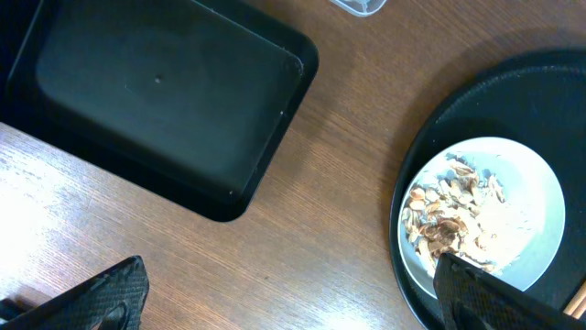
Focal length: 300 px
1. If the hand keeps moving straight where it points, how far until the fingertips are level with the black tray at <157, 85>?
22.6 cm
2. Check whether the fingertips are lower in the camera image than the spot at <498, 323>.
No
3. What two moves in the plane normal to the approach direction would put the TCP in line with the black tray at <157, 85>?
13.4 cm to the left; 1.5 cm up
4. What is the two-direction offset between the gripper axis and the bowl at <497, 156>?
22.2 cm to the right; 6.0 cm down
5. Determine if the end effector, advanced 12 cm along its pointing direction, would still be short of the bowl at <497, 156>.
Yes
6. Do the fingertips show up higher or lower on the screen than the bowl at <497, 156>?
Lower
